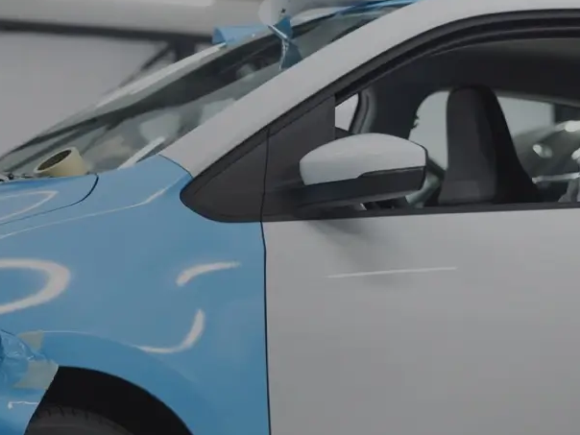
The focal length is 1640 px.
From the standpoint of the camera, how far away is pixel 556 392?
11.5 ft

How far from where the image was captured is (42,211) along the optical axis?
3178 mm

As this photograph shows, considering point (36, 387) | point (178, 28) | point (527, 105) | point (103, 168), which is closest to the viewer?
point (36, 387)

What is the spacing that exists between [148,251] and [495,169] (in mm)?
979

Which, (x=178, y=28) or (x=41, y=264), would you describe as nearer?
(x=41, y=264)

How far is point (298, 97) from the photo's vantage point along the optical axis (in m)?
3.38

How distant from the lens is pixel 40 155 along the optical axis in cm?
396

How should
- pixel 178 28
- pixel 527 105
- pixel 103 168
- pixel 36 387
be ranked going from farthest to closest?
pixel 178 28 > pixel 527 105 > pixel 103 168 > pixel 36 387

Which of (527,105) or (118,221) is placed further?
(527,105)

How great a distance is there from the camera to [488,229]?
3490mm

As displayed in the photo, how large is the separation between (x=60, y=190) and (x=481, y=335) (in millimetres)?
919

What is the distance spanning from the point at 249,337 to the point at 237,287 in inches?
3.9

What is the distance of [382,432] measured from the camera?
3.31 m

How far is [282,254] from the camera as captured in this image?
3.26 metres

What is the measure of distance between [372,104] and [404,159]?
49.8 inches

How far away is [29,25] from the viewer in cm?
1809

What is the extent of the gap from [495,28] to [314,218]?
68 cm

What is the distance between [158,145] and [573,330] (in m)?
0.97

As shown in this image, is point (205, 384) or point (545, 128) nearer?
point (205, 384)

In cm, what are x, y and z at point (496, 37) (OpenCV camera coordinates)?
(45, -39, 369)

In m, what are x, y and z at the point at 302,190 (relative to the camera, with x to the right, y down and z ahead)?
(0.02, -0.05, 3.31)

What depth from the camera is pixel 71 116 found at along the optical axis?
432 cm

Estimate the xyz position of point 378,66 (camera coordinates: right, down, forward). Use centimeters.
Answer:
(18, -31, 349)
